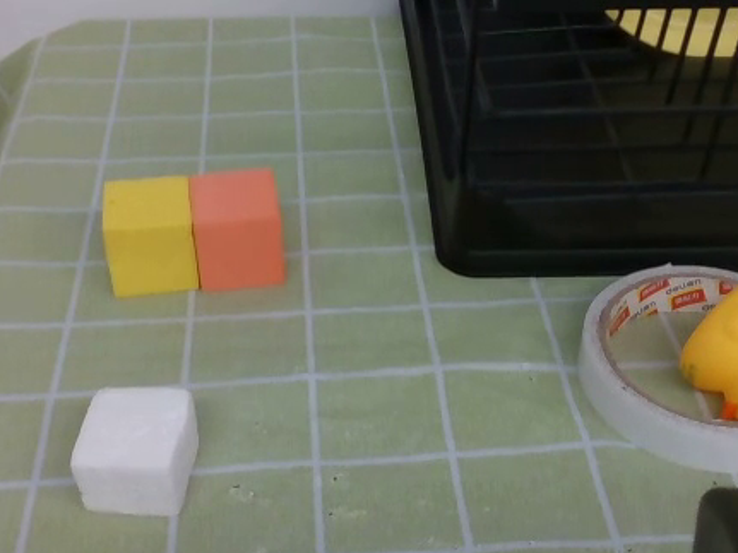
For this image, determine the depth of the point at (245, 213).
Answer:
Looks like 430 millimeters.
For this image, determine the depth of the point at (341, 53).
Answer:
Looks like 627 millimeters.
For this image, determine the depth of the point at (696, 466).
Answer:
Looks like 368 millimeters.
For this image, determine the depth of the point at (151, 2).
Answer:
Looks like 674 millimeters.
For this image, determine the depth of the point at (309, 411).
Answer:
Looks like 393 millimeters.
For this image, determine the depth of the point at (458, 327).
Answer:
Looks like 429 millimeters.
